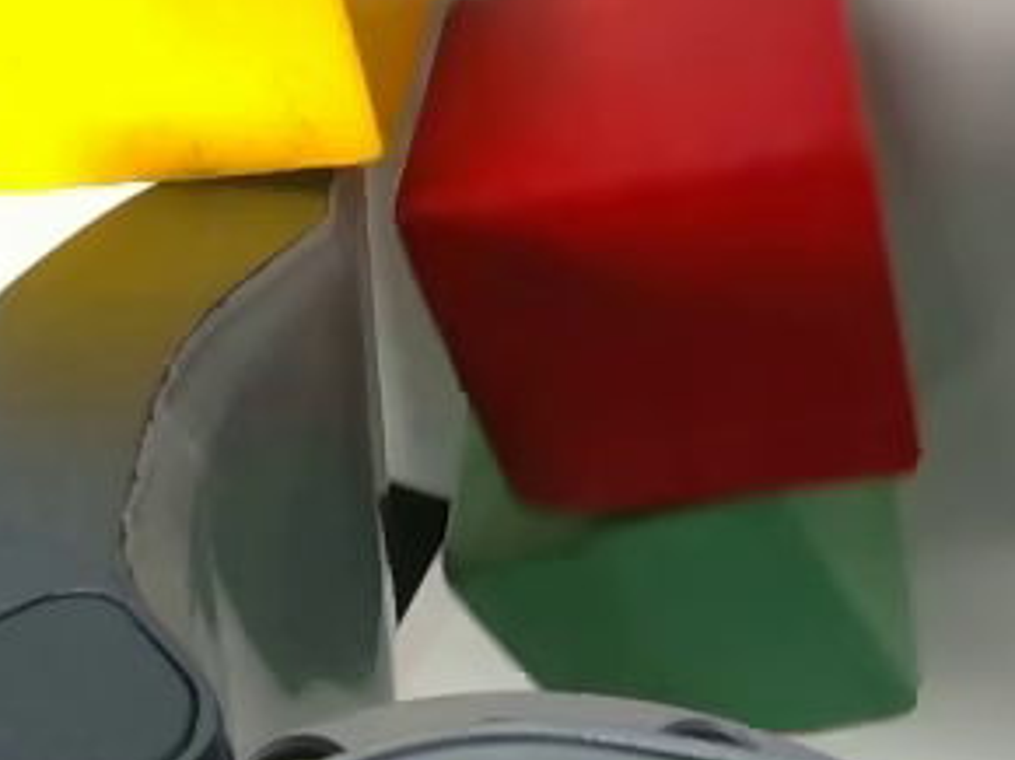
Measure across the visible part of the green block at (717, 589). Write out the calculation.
Physical size ≈ 5.1 cm
Edge pixels: (444, 554), (913, 615)
Size in pixels = √((913 − 444)² + (615 − 554)²) = 473 px
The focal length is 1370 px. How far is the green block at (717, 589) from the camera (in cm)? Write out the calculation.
Distance from the camera = focal length × physical size / size in pixels = 1370 × 5.1 / 473 = 14.8 cm
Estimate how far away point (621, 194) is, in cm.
11.4
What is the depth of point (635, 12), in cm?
13.3
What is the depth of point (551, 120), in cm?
12.1
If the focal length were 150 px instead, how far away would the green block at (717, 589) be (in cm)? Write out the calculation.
Distance from the camera = focal length × physical size / size in pixels = 150 × 5.1 / 473 = 1.6 cm
